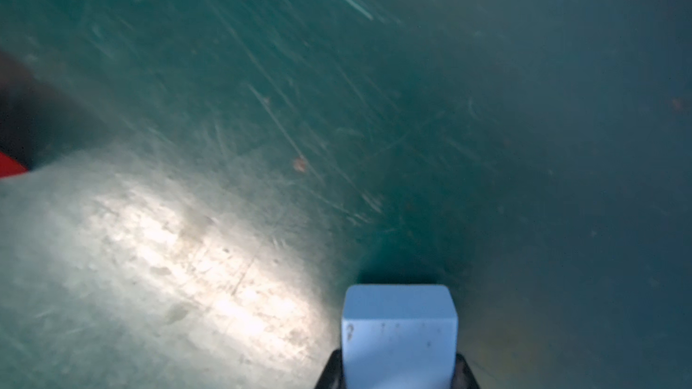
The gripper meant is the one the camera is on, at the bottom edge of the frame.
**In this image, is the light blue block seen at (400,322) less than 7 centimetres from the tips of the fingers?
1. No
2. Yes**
2

